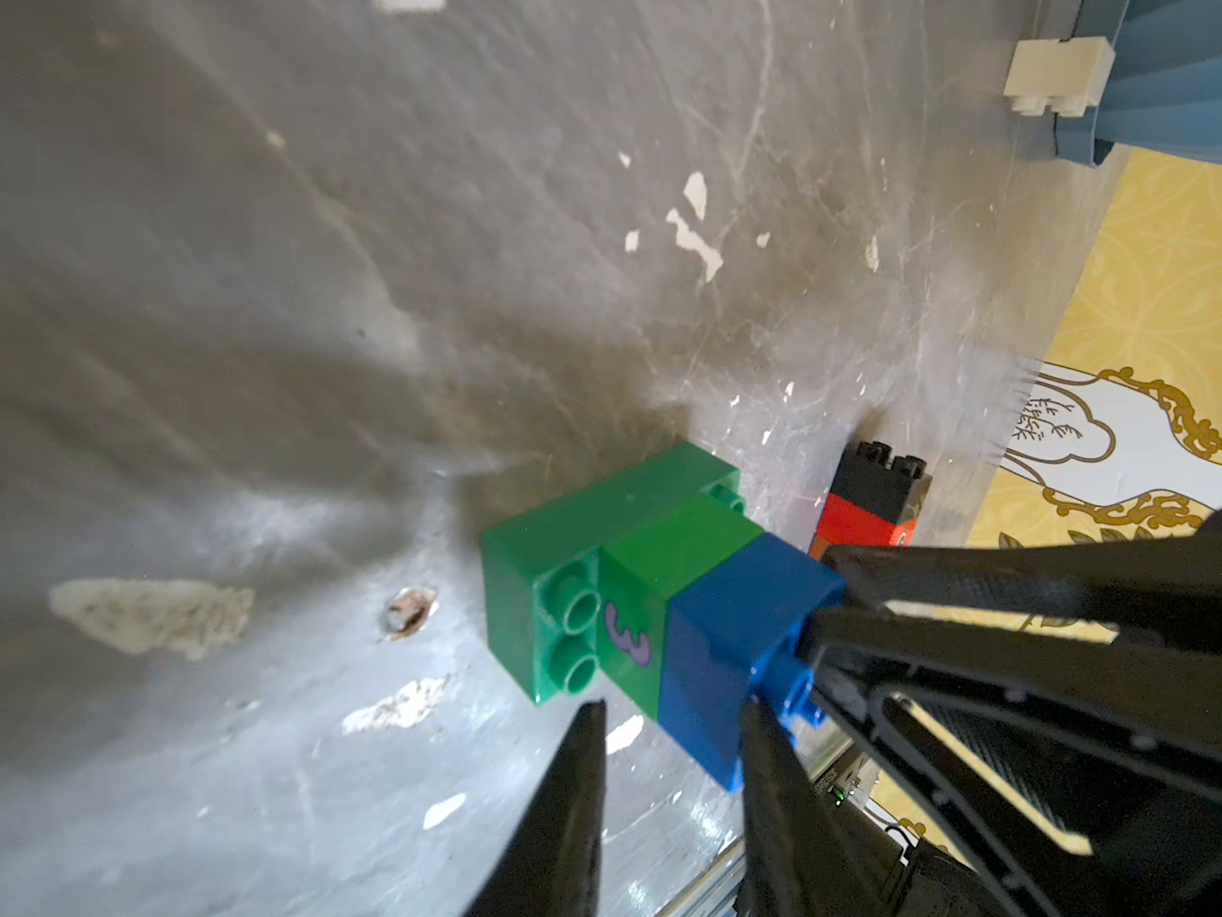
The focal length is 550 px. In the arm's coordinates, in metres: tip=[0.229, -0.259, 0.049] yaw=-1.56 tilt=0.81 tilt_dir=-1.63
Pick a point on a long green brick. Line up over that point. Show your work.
Long green brick: at (556, 560)
Spot straight below the gripper: (563, 636)
Offset right in the image: about 0.002 m
Offset up in the image: about 0.015 m
Image right, in the arm's axes = (cos(yaw), sin(yaw)) = (cos(-1.56), sin(-1.56)) = (0.011, -1.000)
Image up, in the arm's axes = (-sin(yaw), cos(yaw)) = (1.000, 0.011)
Move = offset right * image right + offset up * image up = 0.002 * (0.011, -1.000) + 0.015 * (1.000, 0.011) = (0.015, -0.002) m
Target = tip + move = (0.229, -0.259) + (0.015, -0.002) = (0.244, -0.261) m
Distance to move = sqrt(0.015^2 + (-0.002)^2) = 0.015 m
Lined up before the move (within 0.02 m)? 0.015 < 0.02, so yes
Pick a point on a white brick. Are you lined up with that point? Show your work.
White brick: at (1057, 76)
Spot straight below the gripper: (563, 636)
Offset right in the image: about 0.263 m
Offset up in the image: about 0.097 m
Image right, in the arm's axes = (cos(yaw), sin(yaw)) = (cos(-1.56), sin(-1.56)) = (0.011, -1.000)
Image up, in the arm's axes = (-sin(yaw), cos(yaw)) = (1.000, 0.011)
Move = offset right * image right + offset up * image up = 0.263 * (0.011, -1.000) + 0.097 * (1.000, 0.011) = (0.100, -0.262) m
Target = tip + move = (0.229, -0.259) + (0.100, -0.262) = (0.329, -0.521) m
Distance to move = sqrt(0.100^2 + (-0.262)^2) = 0.280 m
Lined up (within 0.02 m)? 0.280 >= 0.02, so no
